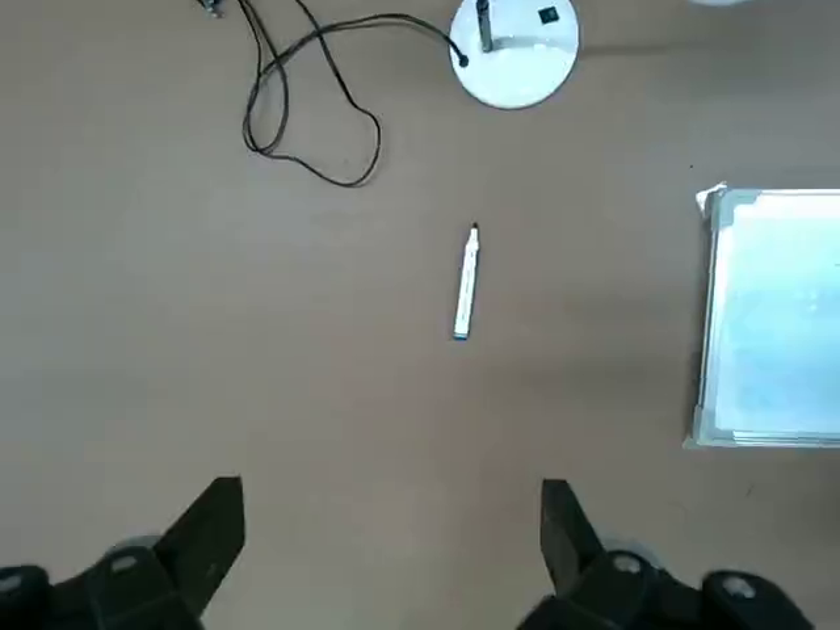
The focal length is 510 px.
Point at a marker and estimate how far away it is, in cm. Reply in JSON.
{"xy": [466, 281], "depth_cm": 59.7}
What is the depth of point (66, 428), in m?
0.671
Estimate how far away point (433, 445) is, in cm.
63.4
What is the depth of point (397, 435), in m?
0.636
